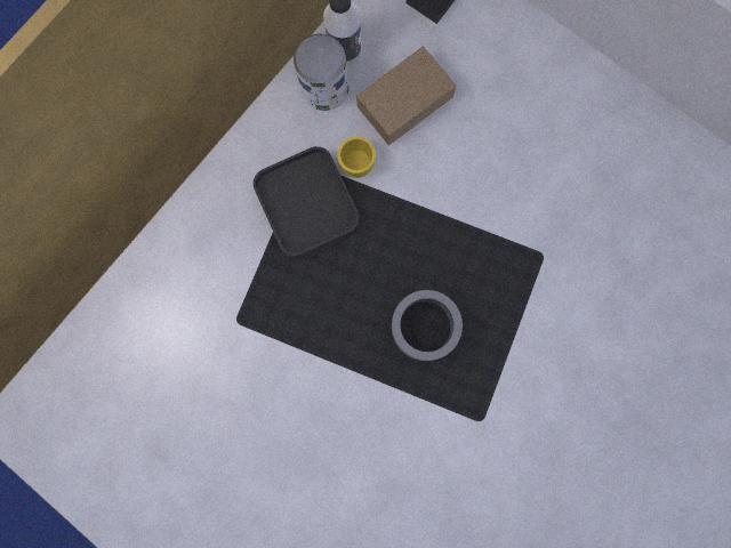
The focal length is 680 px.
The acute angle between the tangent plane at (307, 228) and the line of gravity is 90°.
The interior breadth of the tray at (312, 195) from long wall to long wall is 12 cm.
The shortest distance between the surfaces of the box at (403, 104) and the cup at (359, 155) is 3 cm.
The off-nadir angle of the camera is 8°.
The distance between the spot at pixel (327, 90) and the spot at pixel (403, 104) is 12 cm.
